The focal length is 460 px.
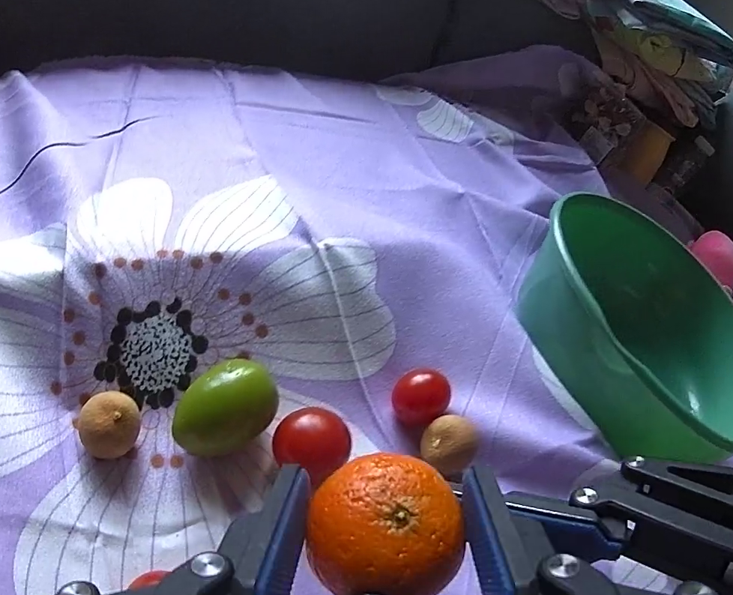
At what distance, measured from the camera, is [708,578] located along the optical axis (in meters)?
0.083

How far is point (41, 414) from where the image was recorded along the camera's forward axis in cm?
15.0

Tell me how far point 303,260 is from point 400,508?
0.492ft

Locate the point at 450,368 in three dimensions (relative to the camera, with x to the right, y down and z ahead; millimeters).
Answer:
(43, 36, 230)

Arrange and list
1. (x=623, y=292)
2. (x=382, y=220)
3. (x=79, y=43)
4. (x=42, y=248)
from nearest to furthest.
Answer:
1. (x=42, y=248)
2. (x=382, y=220)
3. (x=623, y=292)
4. (x=79, y=43)

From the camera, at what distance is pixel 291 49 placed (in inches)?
19.06

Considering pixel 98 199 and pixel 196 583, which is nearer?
pixel 196 583

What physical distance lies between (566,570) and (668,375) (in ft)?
1.026

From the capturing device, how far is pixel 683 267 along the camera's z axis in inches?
12.42

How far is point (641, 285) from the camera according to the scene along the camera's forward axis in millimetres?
332

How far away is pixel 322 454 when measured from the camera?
0.168 metres

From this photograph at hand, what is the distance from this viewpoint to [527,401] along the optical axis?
213 millimetres

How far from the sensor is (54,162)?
23.3 cm

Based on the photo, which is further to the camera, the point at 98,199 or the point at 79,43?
the point at 79,43

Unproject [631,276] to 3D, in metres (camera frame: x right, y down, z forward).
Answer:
(0.215, -0.023, 0.333)

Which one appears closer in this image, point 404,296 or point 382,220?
point 404,296

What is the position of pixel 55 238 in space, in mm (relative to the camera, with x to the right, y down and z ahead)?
(-155, -35, 191)

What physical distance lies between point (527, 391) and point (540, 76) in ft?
1.754

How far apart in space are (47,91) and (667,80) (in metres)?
0.878

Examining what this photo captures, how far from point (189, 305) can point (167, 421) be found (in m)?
0.053

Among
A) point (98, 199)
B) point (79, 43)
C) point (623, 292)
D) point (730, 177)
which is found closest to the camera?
point (98, 199)

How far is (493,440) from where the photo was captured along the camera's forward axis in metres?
0.203

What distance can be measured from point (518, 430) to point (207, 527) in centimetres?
14.5
